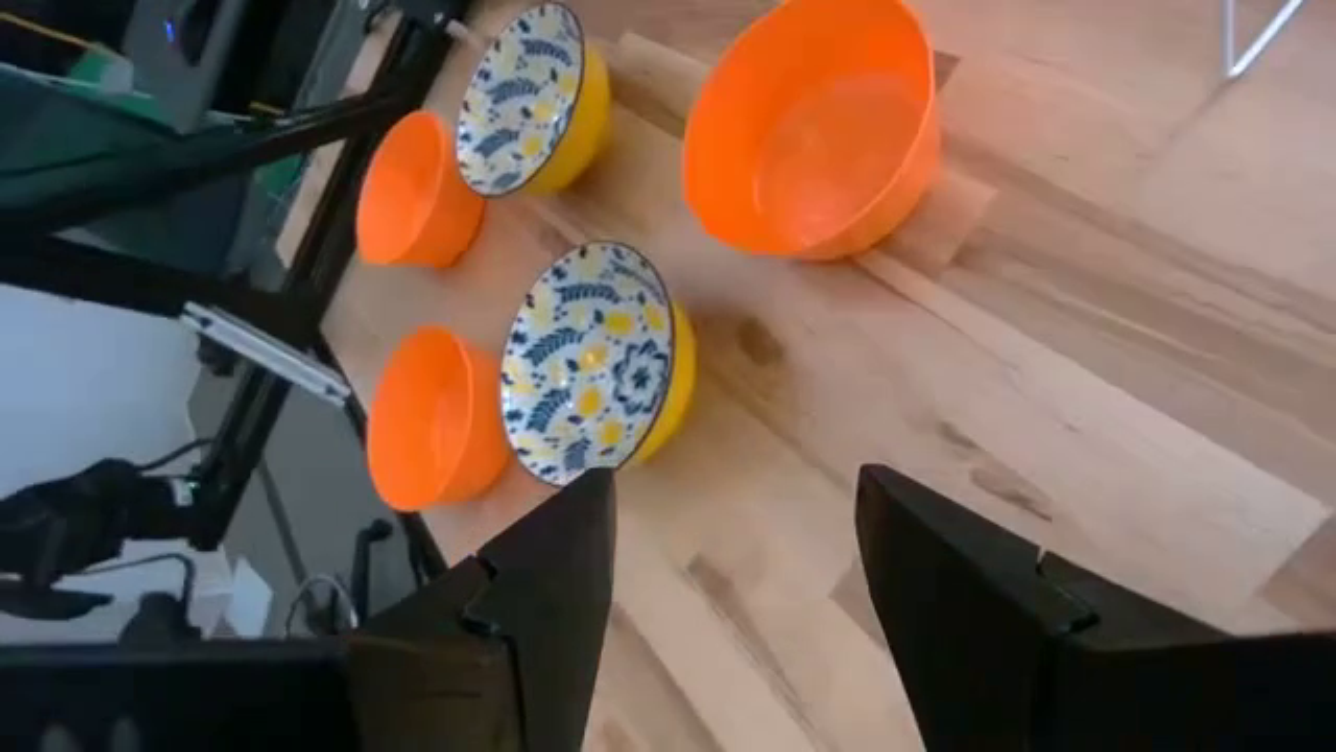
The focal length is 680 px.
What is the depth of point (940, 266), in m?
0.282
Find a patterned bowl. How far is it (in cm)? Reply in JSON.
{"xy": [600, 345], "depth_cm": 38.1}
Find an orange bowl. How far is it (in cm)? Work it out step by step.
Pixel: (406, 207)
Opposite edges: (418, 263), (424, 111)
Size in pixels = √((424 − 418)² + (263 − 111)²) = 152 px
True size ≈ 11.6 cm
Distance from the camera = focal length × true size / size in pixels = 680 × 11.6 / 152 = 51.9 cm
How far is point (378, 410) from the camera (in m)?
0.471
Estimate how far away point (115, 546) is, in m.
0.656
